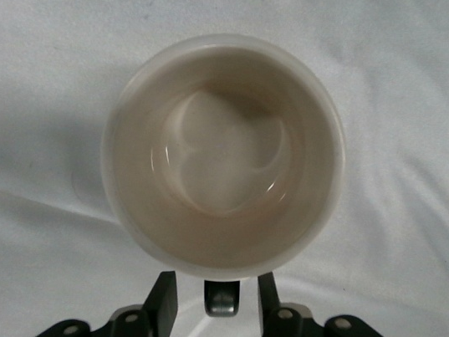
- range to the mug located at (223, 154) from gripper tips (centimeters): 10.9
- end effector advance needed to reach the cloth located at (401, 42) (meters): 0.108
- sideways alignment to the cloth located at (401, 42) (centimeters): right by 14.2
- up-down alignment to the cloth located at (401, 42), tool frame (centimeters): up by 14.9
